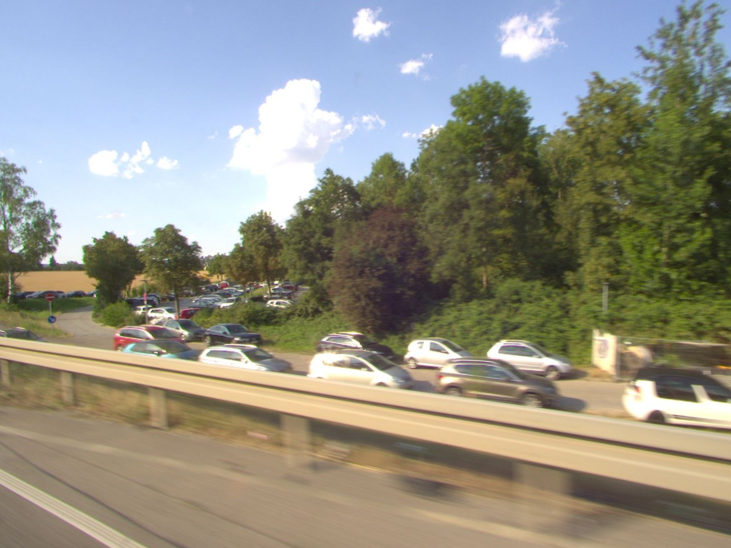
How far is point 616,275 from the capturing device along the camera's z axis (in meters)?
28.8

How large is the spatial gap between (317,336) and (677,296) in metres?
24.9

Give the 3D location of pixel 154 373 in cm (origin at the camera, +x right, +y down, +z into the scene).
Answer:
(-214, 98, 481)

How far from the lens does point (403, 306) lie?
28.3 m

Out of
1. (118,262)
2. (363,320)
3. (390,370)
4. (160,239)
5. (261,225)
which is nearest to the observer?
(390,370)

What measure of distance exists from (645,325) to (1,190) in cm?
6070

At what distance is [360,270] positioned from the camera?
27462mm

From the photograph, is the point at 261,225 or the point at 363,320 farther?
the point at 261,225

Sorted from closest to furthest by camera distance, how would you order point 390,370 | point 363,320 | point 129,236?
point 390,370
point 363,320
point 129,236

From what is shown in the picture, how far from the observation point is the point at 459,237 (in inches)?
1203

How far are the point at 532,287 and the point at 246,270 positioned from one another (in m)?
37.1

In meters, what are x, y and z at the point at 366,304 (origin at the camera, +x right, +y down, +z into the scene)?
(0.08, 1.78, 27.61)

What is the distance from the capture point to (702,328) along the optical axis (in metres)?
23.6

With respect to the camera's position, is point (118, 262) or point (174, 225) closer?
point (174, 225)

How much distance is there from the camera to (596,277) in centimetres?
2891

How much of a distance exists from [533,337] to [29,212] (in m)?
55.6

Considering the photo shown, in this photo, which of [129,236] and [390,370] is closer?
[390,370]

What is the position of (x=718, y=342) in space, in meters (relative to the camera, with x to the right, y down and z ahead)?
(19.33, 3.60, 23.67)

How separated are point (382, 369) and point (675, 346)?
16.8 metres

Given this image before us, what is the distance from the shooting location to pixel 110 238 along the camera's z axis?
61.6 meters

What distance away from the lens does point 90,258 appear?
193 feet

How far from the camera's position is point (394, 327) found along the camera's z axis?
2994 cm

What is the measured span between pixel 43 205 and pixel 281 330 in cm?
3580
